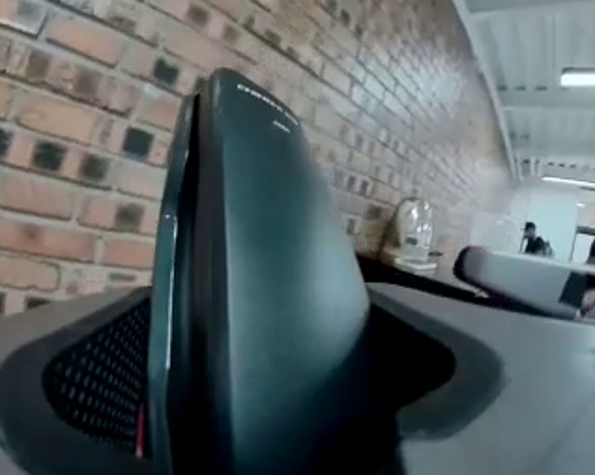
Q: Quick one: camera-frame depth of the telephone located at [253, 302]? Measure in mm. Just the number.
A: 77
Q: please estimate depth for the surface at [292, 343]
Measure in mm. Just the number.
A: 80
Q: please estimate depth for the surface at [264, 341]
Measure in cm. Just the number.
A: 7.5
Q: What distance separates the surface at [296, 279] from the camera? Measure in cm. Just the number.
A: 8.9
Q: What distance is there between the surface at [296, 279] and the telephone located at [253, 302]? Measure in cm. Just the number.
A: 1.7
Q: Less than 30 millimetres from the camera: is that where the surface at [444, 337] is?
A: no
